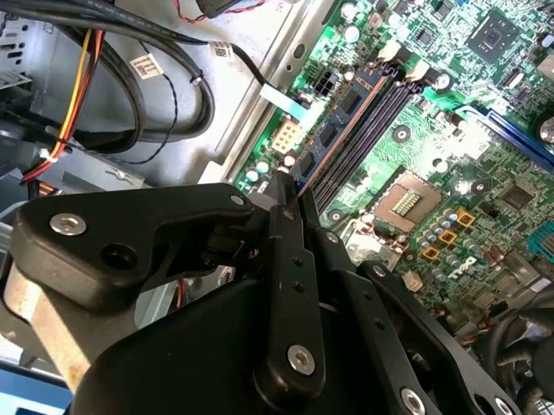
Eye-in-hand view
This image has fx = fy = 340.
Seen from the camera, the spot at pixel 38,280 lies at a depth of 6.5cm.
The spot at pixel 50,133 is at a depth of 18.1cm.
Along the camera's viewing axis, the spot at pixel 82,184 is 20.0cm out.
Measured from the camera, the spot at pixel 388,116 is 21.6cm away.
Of the spot at pixel 163,92 and the spot at pixel 511,298, the one farther from the camera is the spot at pixel 511,298.
